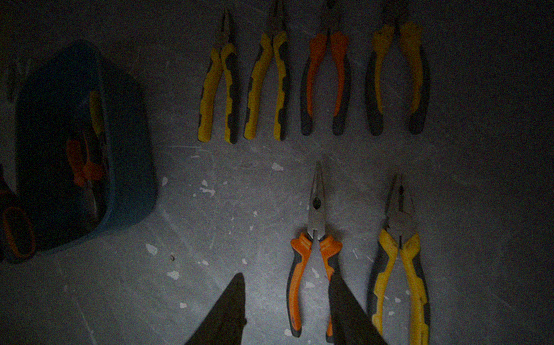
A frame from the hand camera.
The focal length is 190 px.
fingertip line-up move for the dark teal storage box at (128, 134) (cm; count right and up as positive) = (-19.8, 1.9)
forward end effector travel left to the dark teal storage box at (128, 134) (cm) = 17.8
